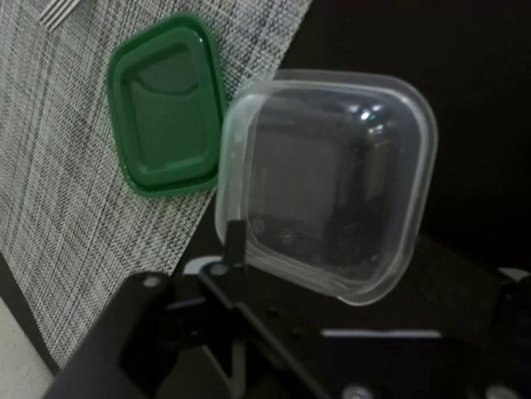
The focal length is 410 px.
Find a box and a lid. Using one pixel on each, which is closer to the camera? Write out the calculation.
Box: pixel (307, 171), depth ~ 15.7 cm
Lid: pixel (168, 111), depth ~ 22.5 cm
Depths: 15.7 < 22.5
Closer: box
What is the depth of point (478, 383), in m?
0.07
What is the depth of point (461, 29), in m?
0.14
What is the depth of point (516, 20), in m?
0.13
